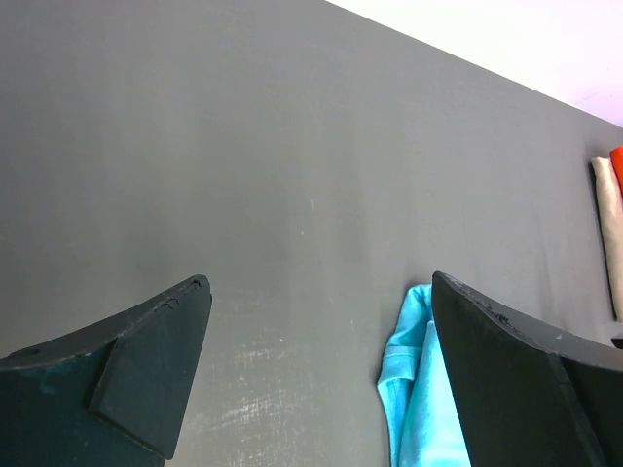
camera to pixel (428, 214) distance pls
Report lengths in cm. Approximately 34 centimeters.
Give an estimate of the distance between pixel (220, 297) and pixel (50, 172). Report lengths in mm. 109 millimeters
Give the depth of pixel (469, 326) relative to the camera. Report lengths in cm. Its depth is about 11 centimeters.
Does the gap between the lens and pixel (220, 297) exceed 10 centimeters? Yes
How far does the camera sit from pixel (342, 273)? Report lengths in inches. Looks like 11 inches.
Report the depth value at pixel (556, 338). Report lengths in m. The camera is 0.08 meters from pixel (556, 338).
